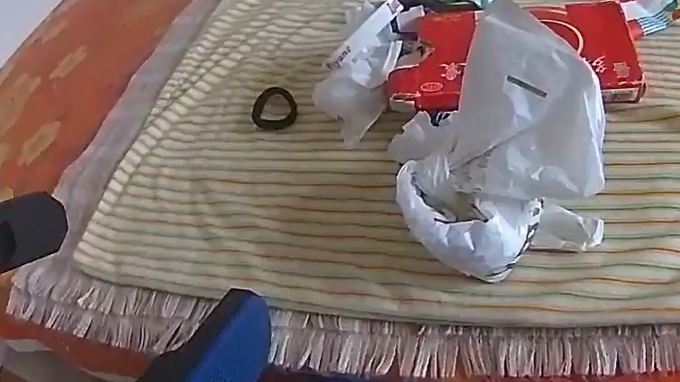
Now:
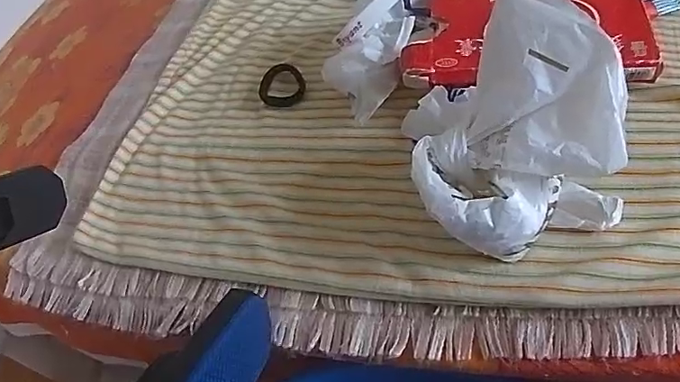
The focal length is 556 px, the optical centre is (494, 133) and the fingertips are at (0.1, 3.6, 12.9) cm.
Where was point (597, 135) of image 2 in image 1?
[575, 159]
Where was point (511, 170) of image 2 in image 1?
[491, 194]
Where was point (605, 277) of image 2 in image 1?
[586, 296]
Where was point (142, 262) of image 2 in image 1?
[140, 281]
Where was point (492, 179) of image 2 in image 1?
[474, 203]
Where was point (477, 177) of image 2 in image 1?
[460, 200]
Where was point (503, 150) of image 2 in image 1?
[483, 174]
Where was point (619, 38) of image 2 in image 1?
[602, 60]
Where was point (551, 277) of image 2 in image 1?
[533, 297]
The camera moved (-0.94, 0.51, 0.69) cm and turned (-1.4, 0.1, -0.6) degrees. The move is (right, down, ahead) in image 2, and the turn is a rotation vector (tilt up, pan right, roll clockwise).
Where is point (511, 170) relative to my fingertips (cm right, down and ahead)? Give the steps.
Same point in image 1: (491, 194)
Lens distortion: small
With the camera's turn undone = (491, 194) rotated by (1.4, -0.1, 0.6) degrees = (489, 180)
Parallax in x = 489 − 511 = -22 px
Pixels from centre = 489 − 494 = -5 px
Depth = (focal length × move right − pixels from centre × move ahead) / parallax = (556 × (-0.94) − (-5) × 0.69) / (-22) = (-522.64 − (-3.45)) / (-22) = -519.19 / (-22) = 23.6 cm
Right of the camera = (x − centre x) × depth / focal length = (511 − 494) × 23.6 / 556 = 0.7 cm
Down from the camera = (y − centre y) × depth / focal length = (170 − 133) × 23.6 / 556 = 1.6 cm
Offset = (right, down, depth) − fingertips = (0.7, 1.6, 23.6) − (0.1, 3.6, 12.9) = (0.6, -2.0, 10.7) cm
Is that point where the fingertips would close? no
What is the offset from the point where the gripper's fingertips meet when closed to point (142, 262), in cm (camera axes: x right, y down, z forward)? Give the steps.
Same point in image 1: (140, 281)
Lens distortion: too large to triangulate
Estimated depth ≈ 28.0 cm
Right of the camera ≈ -21.3 cm
Down from the camera ≈ 7.8 cm
Offset = (right, down, depth) − fingertips = (-21.3, 7.8, 28.0) − (0.1, 3.6, 12.9) = (-21.4, 4.2, 15.1) cm
Is that point where the fingertips would close? no
